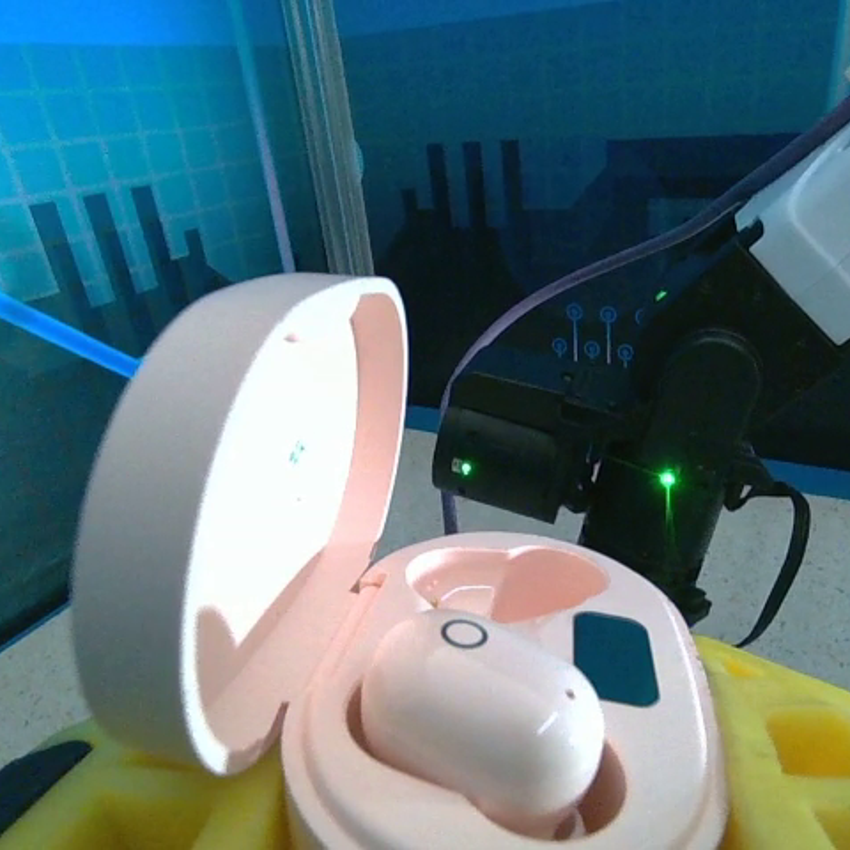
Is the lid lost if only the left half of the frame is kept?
No.
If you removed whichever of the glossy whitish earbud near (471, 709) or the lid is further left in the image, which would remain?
The glossy whitish earbud.
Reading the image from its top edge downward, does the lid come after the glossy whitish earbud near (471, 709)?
No.
